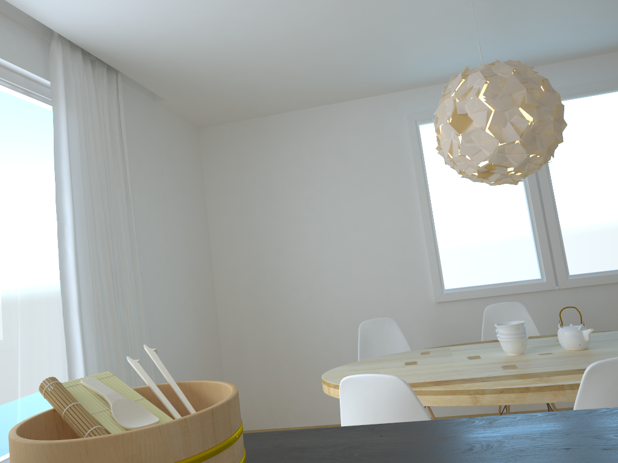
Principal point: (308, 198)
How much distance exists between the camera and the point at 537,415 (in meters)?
1.04

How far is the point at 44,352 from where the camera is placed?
106 inches

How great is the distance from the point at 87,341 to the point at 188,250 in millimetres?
1604

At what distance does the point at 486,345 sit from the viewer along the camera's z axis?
310cm

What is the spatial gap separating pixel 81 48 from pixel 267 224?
7.11 feet

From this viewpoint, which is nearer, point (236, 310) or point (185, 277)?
point (185, 277)

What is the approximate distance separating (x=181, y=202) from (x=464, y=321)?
8.14 ft

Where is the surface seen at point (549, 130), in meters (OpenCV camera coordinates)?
(1.12, -0.31, 2.49)

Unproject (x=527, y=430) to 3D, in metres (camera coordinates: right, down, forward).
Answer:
(0.39, 0.42, 0.96)

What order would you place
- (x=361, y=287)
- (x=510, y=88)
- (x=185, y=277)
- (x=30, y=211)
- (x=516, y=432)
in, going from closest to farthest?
(x=516, y=432) → (x=510, y=88) → (x=30, y=211) → (x=185, y=277) → (x=361, y=287)

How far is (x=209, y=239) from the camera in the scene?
4.79 meters

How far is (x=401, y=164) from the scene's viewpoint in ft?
14.9

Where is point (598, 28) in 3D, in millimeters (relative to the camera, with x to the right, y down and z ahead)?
(2035, -1191, 3755)

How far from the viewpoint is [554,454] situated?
84cm

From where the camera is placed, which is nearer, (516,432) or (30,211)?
(516,432)

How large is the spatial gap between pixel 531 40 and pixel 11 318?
12.1 feet

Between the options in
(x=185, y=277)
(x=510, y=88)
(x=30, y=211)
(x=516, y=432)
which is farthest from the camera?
(x=185, y=277)

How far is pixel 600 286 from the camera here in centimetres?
413

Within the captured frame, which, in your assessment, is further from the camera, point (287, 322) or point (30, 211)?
point (287, 322)

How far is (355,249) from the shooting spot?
4.54 meters

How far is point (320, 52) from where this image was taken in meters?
3.57

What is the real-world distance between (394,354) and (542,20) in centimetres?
235

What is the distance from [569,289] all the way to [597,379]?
9.08ft
